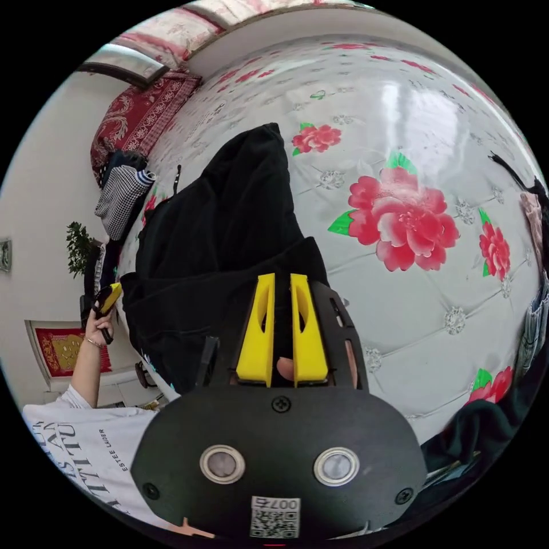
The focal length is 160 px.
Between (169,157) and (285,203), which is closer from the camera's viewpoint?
(285,203)

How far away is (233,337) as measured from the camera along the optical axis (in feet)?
0.240

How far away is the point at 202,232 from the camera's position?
198 mm

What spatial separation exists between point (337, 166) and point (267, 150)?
8.7 centimetres

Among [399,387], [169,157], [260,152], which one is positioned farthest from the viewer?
[169,157]

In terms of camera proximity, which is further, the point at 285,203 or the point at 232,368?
the point at 285,203

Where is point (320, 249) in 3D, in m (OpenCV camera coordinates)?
(0.051, -0.032, 0.164)

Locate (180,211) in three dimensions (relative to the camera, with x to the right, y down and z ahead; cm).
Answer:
(-15.4, -11.2, 22.7)

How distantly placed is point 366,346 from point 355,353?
0.095 meters

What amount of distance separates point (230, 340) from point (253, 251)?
0.115 meters

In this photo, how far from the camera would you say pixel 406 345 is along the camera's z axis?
0.381 ft

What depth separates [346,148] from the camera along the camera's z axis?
0.155m

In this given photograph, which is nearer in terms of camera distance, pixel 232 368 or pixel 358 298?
pixel 232 368

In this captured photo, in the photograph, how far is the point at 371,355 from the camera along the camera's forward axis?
0.131 m

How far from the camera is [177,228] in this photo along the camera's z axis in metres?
0.218

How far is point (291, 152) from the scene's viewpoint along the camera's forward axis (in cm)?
18.9

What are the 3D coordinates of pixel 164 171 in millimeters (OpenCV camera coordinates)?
(-396, -392, 425)

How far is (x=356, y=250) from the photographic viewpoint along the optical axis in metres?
0.147

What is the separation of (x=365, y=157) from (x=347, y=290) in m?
0.166

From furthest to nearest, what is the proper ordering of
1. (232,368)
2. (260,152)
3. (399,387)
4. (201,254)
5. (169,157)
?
(169,157) → (201,254) → (260,152) → (399,387) → (232,368)

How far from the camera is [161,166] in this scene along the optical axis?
46.1 centimetres

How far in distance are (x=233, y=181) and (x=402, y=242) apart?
208 millimetres
